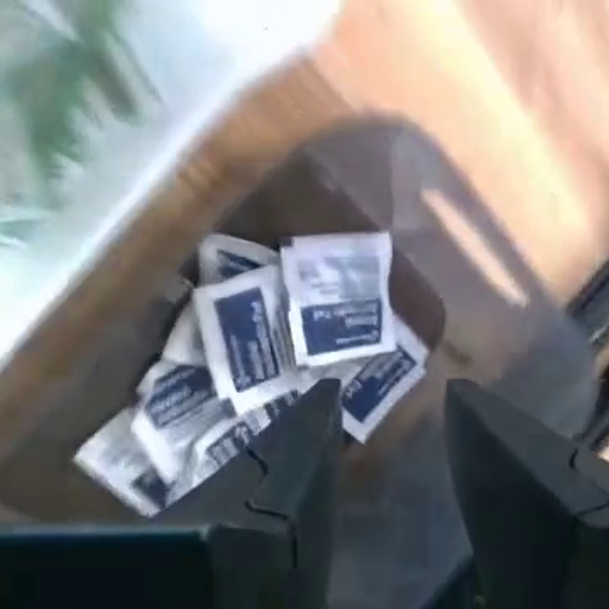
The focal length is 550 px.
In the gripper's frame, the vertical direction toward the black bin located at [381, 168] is up.
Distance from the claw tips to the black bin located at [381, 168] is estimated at 127 mm.
